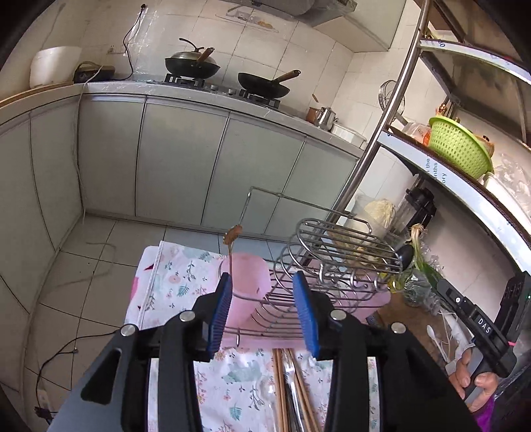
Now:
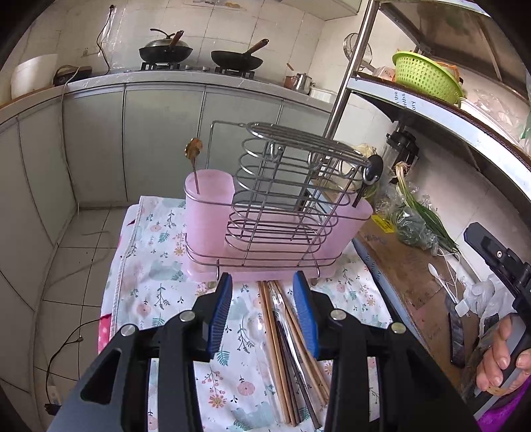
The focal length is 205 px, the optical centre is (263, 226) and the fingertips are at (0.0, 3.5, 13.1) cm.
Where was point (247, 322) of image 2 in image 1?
[260, 384]
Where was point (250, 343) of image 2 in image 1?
[260, 402]
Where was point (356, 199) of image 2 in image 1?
[377, 288]
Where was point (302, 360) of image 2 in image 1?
[303, 416]
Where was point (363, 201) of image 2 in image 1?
[384, 291]
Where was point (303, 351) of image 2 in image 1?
[306, 409]
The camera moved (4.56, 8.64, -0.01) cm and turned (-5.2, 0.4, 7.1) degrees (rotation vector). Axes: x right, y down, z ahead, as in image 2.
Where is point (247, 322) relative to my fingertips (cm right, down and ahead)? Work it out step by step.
Same point in image 1: (260, 384)
Lens distortion: too large to triangulate
Estimated depth ≈ 27.8 cm
Right of the camera ≈ -2.3 cm
Down from the camera ≈ 14.3 cm
From the fingertips = (right, down, depth) − fingertips = (-2.3, 14.3, 27.8) − (0.0, 3.5, 13.1) = (-2.3, 10.8, 14.7) cm
Between the fingers? no
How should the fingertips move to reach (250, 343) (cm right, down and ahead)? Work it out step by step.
Same point in image 1: (260, 402)
Lens distortion: too large to triangulate
Estimated depth ≈ 25.5 cm
Right of the camera ≈ -1.9 cm
Down from the camera ≈ 16.6 cm
From the fingertips = (right, down, depth) − fingertips = (-1.9, 16.6, 25.5) − (0.0, 3.5, 13.1) = (-1.9, 13.1, 12.4) cm
Between the fingers? no
